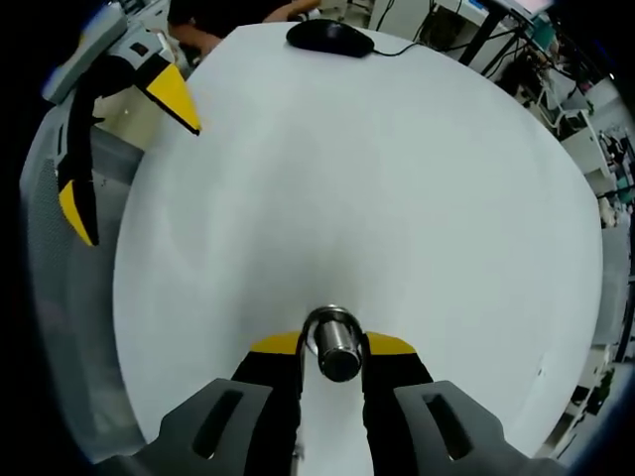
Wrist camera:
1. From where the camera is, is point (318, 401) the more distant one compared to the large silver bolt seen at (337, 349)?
yes
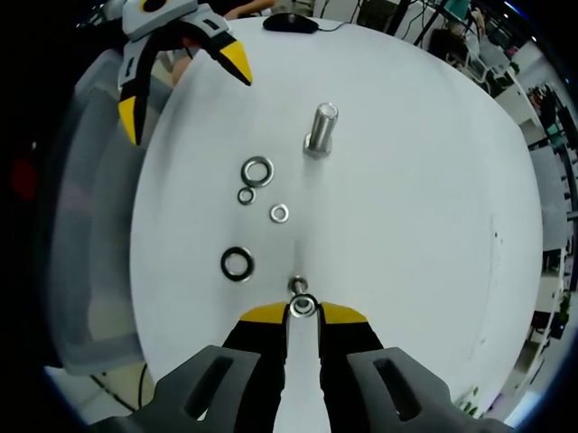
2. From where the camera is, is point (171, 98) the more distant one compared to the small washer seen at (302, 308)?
yes
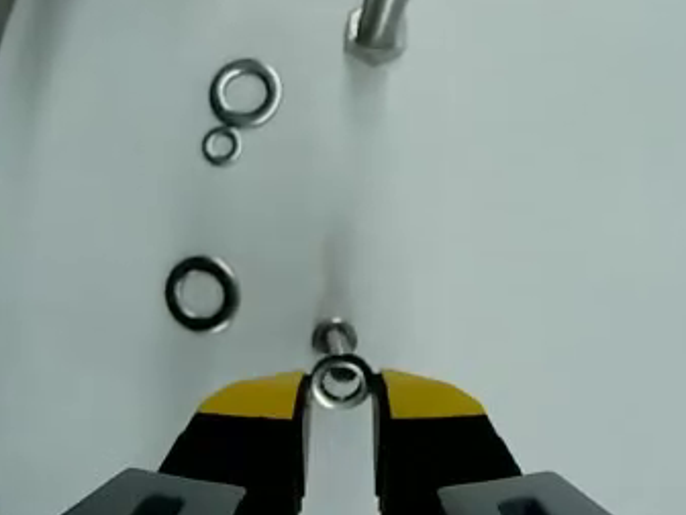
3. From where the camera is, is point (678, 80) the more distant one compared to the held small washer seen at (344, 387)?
yes
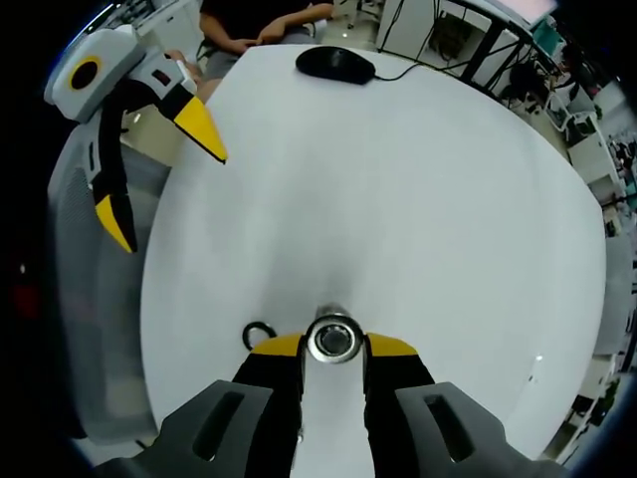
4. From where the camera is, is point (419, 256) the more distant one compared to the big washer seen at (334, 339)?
yes
